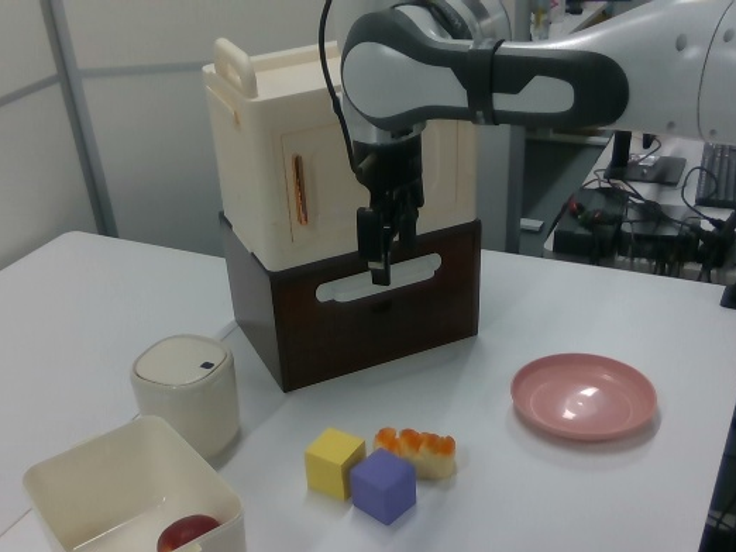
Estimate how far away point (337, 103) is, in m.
0.964
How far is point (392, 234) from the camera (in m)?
0.960
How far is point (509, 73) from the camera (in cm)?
68.4
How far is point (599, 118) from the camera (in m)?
0.670
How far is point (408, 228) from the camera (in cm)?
104.8
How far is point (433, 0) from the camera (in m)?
0.783
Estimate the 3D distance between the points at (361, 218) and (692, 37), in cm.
38.8
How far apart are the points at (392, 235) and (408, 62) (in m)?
0.263
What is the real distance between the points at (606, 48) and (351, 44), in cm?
21.9
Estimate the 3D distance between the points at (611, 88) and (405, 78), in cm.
17.1
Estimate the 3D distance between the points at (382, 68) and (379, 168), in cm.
19.5
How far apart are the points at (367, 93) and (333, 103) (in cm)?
22.9
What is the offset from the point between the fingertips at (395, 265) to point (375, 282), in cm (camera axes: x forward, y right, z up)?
-4.3, -2.7, -2.3
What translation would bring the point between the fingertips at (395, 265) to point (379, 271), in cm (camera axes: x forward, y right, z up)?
-5.5, -2.3, -1.1
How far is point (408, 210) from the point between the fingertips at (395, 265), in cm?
6.7
